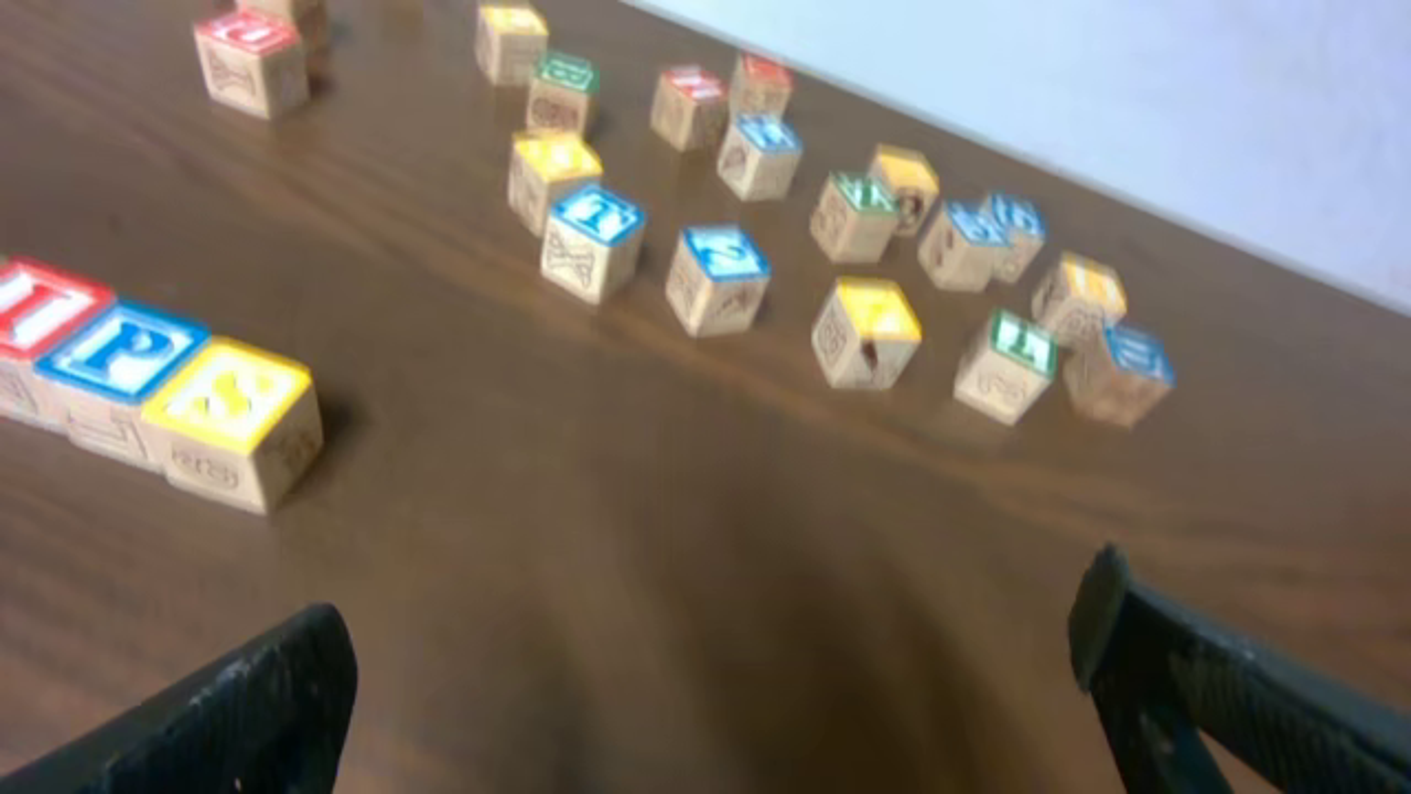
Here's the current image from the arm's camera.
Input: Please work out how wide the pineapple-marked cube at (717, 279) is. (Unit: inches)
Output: 1.7 inches
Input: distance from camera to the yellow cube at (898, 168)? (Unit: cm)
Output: 38.4 centimetres
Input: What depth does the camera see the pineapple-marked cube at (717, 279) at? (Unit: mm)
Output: 275 millimetres
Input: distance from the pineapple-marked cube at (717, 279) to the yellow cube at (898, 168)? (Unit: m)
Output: 0.166 metres
